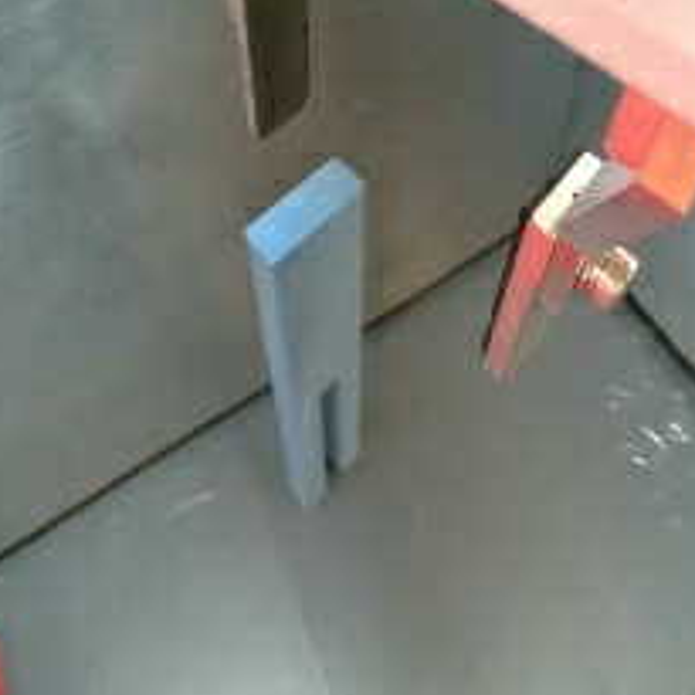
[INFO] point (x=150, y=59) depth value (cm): 26.8
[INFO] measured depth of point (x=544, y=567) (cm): 27.1
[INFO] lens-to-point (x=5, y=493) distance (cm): 27.0
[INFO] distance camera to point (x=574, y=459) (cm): 29.6
